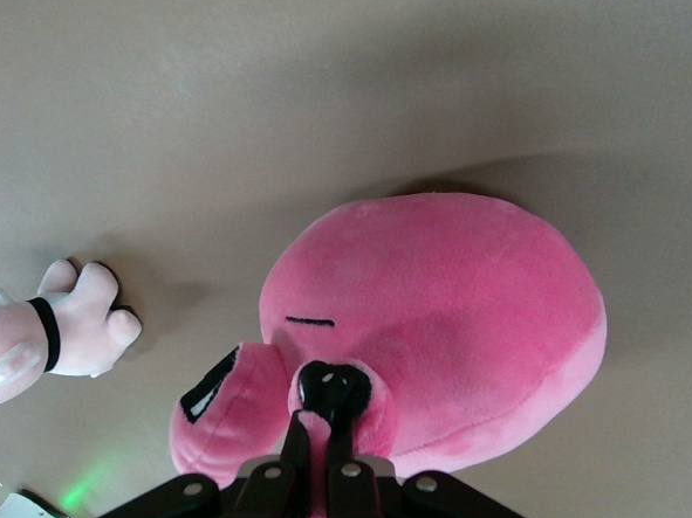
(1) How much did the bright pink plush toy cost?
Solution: Can't tell from the photo.
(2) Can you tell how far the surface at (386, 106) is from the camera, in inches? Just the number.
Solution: 11.0
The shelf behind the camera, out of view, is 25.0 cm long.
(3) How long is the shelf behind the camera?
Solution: The shelf behind the camera is 25.0 cm long.
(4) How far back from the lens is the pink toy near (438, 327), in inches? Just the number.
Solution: 7.0
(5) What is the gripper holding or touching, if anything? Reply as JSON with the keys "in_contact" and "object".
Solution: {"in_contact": true, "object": "bright pink plush toy"}
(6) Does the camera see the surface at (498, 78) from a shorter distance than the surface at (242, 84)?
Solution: yes
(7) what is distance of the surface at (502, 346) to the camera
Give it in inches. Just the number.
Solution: 7.0
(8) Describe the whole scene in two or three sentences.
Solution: A bright pink plush toy lies on a plain greyish-beige surface, with a black gripper at its lower edge. Part of a pale pink plush with a black band shows at the left edge. Near the bottom left corner there is a green glow on the surface beside a partly visible white and black object.
